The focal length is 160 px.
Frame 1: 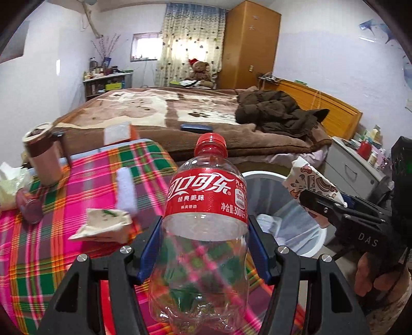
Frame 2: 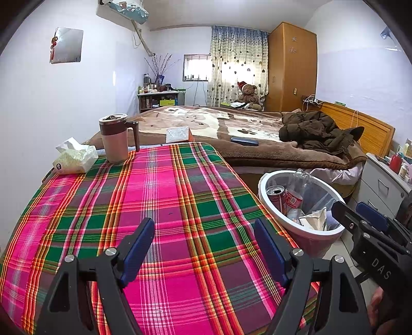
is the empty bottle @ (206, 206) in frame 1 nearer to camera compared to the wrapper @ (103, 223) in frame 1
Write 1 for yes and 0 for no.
1
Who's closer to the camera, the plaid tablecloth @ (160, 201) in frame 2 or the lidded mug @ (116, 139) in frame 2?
The plaid tablecloth
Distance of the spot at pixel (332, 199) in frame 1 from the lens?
About 12.0 cm
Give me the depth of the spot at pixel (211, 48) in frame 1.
About 192.4 cm
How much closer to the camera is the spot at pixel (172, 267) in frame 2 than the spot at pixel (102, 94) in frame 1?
98.9 cm
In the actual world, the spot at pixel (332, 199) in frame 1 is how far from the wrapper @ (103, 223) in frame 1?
About 29.4 cm
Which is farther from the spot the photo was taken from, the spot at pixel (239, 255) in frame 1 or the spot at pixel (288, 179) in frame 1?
The spot at pixel (288, 179) in frame 1
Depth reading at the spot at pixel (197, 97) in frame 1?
About 131.1 cm
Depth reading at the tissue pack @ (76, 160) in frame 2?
About 33.3 cm
